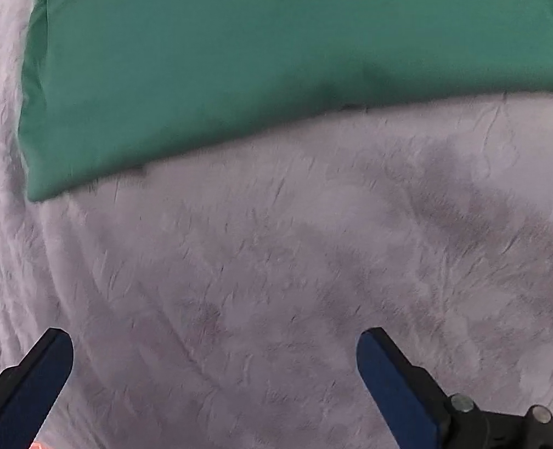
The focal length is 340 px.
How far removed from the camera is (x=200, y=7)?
0.196 m

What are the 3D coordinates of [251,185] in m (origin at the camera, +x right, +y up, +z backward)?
(-0.014, 0.023, -0.199)

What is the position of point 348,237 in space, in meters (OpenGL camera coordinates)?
(0.039, -0.007, -0.181)

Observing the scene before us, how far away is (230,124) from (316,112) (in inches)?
1.97

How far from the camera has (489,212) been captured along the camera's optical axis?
0.511 ft

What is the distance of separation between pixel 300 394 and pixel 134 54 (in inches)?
10.11

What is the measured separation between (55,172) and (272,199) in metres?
0.185

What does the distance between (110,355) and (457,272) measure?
9.79 inches

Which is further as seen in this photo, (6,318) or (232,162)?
(6,318)

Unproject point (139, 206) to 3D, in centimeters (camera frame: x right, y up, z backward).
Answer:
(-9.5, 1.3, -22.3)

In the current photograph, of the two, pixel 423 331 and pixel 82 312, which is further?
pixel 82 312

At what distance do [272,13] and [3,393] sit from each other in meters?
0.225

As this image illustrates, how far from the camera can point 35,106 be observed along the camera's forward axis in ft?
0.802

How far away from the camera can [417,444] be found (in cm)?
6.6

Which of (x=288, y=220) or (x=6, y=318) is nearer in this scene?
(x=288, y=220)

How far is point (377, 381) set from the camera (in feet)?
0.319

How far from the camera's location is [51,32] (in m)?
0.240

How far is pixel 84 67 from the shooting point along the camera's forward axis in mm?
227

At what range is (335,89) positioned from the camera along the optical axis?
0.173 meters

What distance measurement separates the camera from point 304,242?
188 mm

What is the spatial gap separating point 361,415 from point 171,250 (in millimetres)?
159
